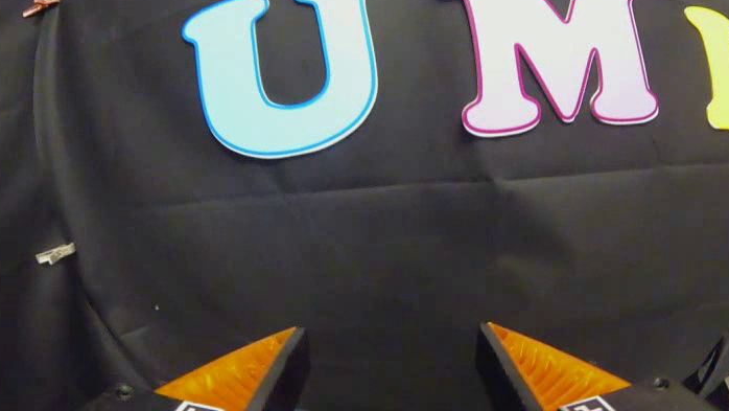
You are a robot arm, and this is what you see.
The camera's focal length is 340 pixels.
[INFO] camera depth of the black cloth wall at column 385, row 226: 0.521 metres.
[INFO] camera range to point column 208, row 217: 0.560 metres.
[INFO] camera-to-point column 267, row 272 distance: 0.572 metres.
[INFO] point column 597, row 280 range from camera: 0.493 metres.
